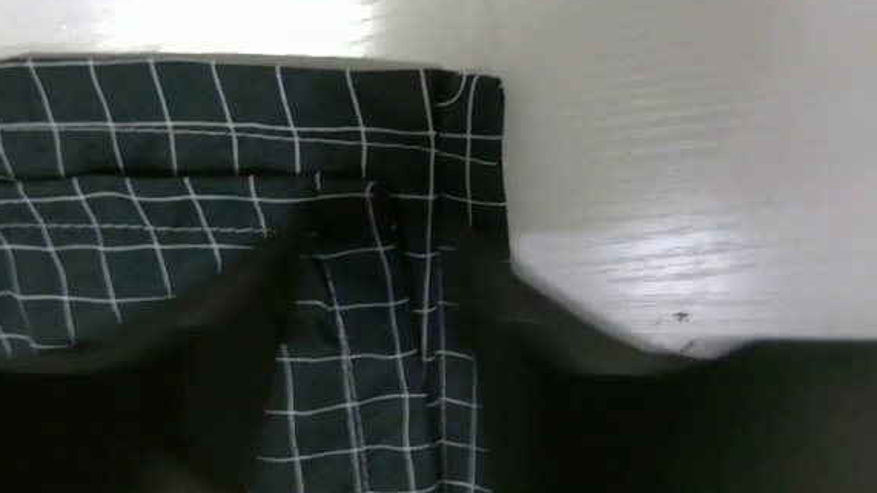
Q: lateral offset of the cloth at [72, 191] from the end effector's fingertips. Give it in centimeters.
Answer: left by 8.3
